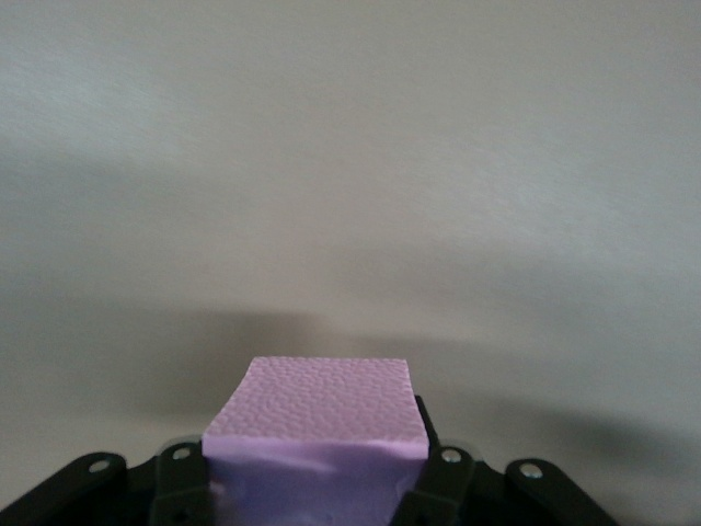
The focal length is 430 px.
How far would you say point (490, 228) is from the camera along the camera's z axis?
0.243 metres

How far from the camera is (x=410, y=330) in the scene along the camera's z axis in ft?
0.816

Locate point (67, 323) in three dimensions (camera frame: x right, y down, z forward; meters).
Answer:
(-0.155, 0.030, 0.228)

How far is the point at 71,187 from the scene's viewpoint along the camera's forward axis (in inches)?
8.54

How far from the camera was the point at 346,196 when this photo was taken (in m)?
0.231

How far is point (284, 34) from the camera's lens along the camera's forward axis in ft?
0.703

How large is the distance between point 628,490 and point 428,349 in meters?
0.177

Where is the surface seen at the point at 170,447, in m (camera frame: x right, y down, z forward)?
(-0.050, 0.049, 0.115)

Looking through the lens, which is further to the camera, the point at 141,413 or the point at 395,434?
the point at 141,413

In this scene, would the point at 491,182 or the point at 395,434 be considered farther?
the point at 491,182

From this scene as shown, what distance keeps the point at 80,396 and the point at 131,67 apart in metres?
0.179

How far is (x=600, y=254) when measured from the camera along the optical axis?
252 mm

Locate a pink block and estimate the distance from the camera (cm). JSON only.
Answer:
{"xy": [319, 411], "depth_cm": 12.4}

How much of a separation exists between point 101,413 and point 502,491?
22.6cm

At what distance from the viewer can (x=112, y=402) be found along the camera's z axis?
238 mm

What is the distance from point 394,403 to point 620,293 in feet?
0.653

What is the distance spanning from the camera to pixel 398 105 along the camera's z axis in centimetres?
22.6

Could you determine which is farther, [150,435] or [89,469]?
[150,435]
